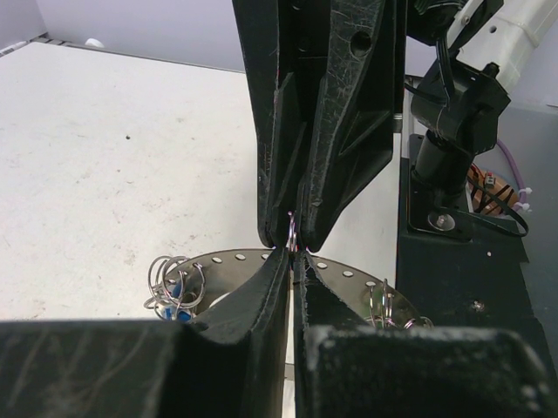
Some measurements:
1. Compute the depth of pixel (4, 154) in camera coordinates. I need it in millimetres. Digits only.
486
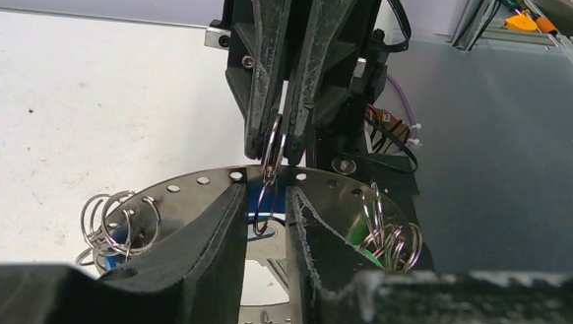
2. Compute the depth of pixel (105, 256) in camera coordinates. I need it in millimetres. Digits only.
185
